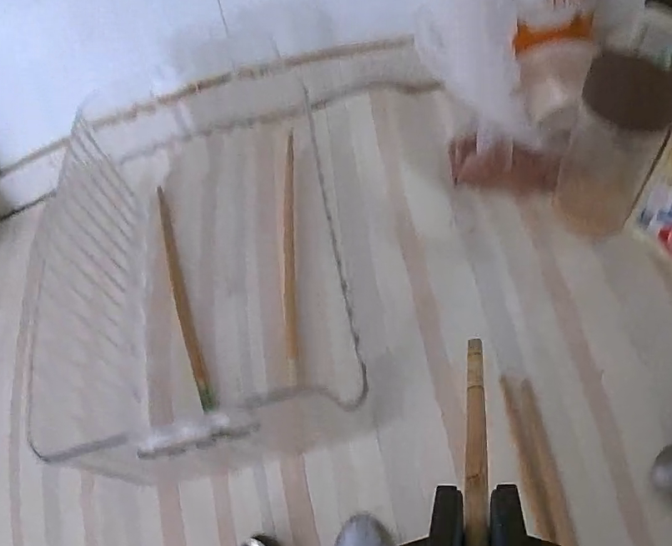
> Which is further off, the spot at (x=206, y=347) or the spot at (x=32, y=388)?
(A) the spot at (x=206, y=347)
(B) the spot at (x=32, y=388)
A
> Which is further off, the spot at (x=274, y=545) or the spot at (x=332, y=263)?
(A) the spot at (x=332, y=263)
(B) the spot at (x=274, y=545)
A
> Which is further off, the spot at (x=138, y=215) or the spot at (x=316, y=347)?
(A) the spot at (x=138, y=215)
(B) the spot at (x=316, y=347)
A
> For this image, determine the depth of the spot at (x=505, y=318).
(A) 118 centimeters
(B) 30 centimeters
(C) 235 centimeters
(D) 59 centimeters
B
> Estimate how far the spot at (x=32, y=388) lies from the spot at (x=206, y=347) in the physical scene.
(A) 6 centimeters
(B) 9 centimeters
(C) 13 centimeters
(D) 19 centimeters
C
